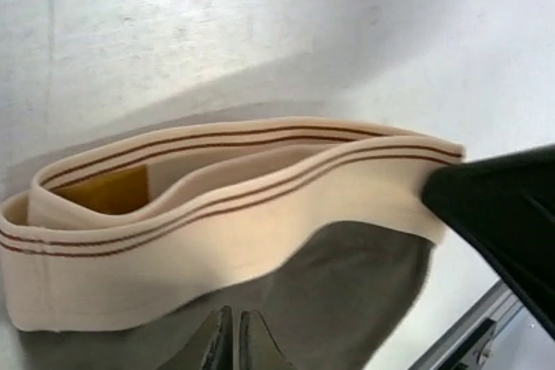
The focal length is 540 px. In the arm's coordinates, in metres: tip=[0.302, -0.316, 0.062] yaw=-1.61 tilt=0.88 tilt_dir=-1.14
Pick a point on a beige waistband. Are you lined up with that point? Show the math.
Beige waistband: pixel (133, 226)
Where the gripper would land if lowered vertically: (208, 300)
Offset right in the picture ≈ -0.020 m
Offset up in the picture ≈ 0.030 m
Picture right, in the arm's axes = (cos(yaw), sin(yaw)) = (cos(-1.61), sin(-1.61)) = (-0.039, -0.999)
Picture up, in the arm's axes = (-sin(yaw), cos(yaw)) = (0.999, -0.039)
Move = offset right * picture right + offset up * picture up = -0.020 * (-0.039, -0.999) + 0.030 * (0.999, -0.039) = (0.031, 0.019) m
Target = tip + move = (0.302, -0.316) + (0.031, 0.019) = (0.333, -0.297) m
Distance to move = sqrt(0.031^2 + 0.019^2) = 0.036 m
Lined up (within 0.02 m)? 0.036 >= 0.02, so no
